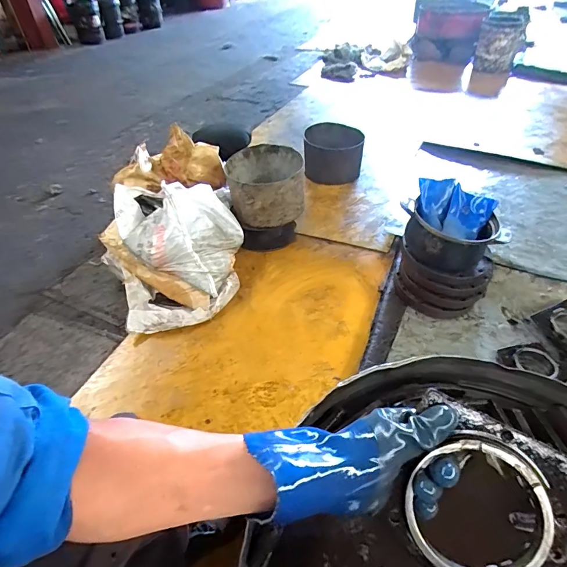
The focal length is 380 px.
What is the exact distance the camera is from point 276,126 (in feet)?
6.954

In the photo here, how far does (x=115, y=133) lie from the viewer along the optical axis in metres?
2.092

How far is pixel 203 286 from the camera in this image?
4.024 feet

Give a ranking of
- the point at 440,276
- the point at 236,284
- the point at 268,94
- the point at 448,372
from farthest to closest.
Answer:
the point at 268,94 → the point at 236,284 → the point at 440,276 → the point at 448,372

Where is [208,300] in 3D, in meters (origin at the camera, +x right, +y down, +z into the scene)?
(-0.239, 0.053, 1.229)

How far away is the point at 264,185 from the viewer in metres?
1.271

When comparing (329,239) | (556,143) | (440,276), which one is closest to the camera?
(440,276)

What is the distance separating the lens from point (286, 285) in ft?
4.284

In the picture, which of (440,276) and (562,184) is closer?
(440,276)

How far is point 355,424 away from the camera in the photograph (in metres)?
0.377

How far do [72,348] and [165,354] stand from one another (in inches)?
10.51

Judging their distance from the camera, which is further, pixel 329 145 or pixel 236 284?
pixel 329 145

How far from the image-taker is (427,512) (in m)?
0.339

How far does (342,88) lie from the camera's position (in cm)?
259.2

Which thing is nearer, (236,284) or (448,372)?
(448,372)

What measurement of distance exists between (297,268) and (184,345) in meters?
0.476

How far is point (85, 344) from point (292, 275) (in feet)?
2.243

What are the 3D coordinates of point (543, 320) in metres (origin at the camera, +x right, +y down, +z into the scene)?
(0.767, 0.109, 1.130)

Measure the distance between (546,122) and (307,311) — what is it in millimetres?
1894

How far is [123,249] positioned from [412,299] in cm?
89.8

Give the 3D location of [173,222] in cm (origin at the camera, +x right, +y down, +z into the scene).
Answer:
(-34.3, -19.0, 120.2)

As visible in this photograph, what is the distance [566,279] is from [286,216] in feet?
3.073

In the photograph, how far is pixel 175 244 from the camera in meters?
1.195
